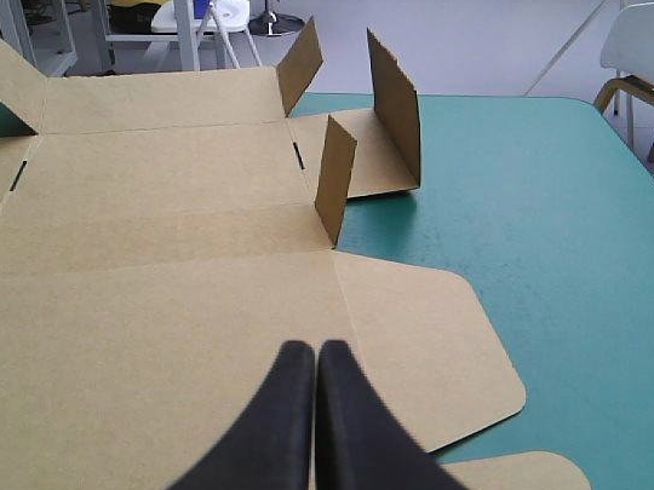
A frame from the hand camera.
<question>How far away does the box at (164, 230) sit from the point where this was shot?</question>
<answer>510 mm</answer>
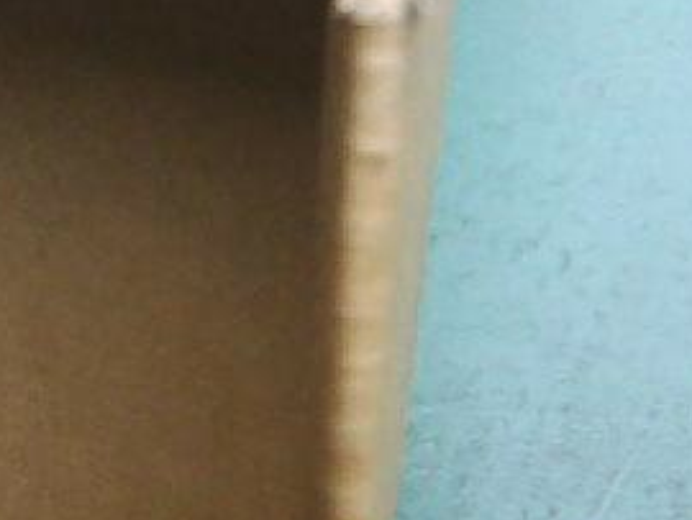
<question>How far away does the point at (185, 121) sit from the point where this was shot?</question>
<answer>181 mm</answer>
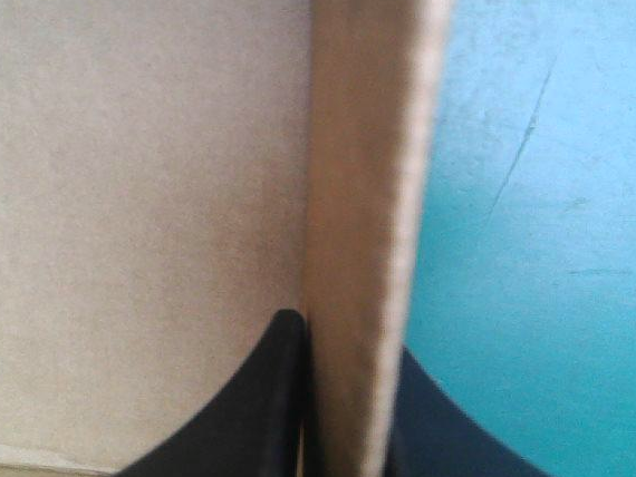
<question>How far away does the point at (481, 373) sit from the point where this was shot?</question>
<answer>171 mm</answer>
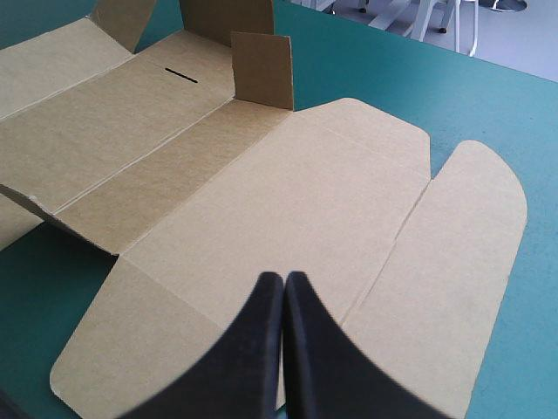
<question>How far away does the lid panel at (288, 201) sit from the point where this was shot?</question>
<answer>441 mm</answer>
